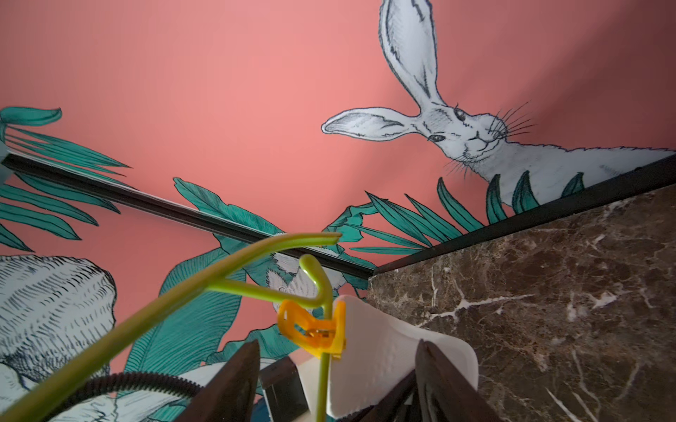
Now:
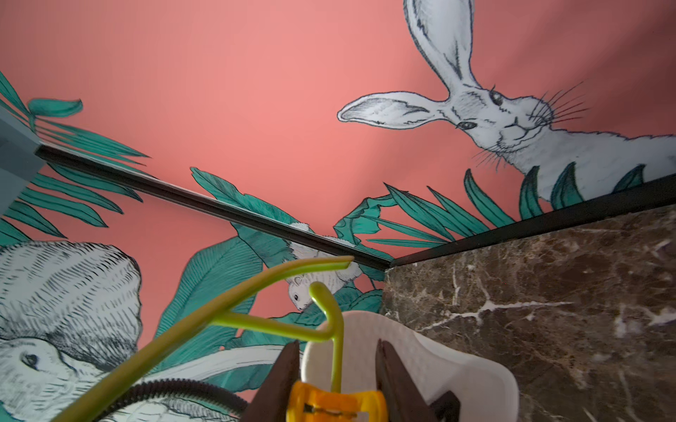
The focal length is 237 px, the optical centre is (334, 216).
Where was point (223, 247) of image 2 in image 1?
[205, 258]
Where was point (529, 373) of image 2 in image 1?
[500, 363]
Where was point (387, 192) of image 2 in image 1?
[368, 200]
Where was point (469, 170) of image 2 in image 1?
[441, 178]
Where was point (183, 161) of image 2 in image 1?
[166, 171]
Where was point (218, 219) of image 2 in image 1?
[200, 230]
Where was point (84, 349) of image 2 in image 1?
[48, 371]
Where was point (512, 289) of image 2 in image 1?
[483, 287]
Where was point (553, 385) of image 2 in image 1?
[520, 371]
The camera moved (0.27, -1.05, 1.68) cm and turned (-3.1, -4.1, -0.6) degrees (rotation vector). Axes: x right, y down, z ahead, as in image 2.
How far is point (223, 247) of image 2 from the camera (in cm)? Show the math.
Match in image 1: (205, 258)
Lens distortion: small
Corrected for the turn = (205, 258) rotated by (3.1, 4.1, 0.6) degrees = (227, 242)
Shift in y = 242 - 247 = -5 px, too small to triangulate
Depth ≈ 64.5 cm
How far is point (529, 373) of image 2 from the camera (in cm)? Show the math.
Match in image 1: (500, 363)
Lens distortion: small, but non-square pixels can throw off triangulation
Depth ≈ 26.4 cm
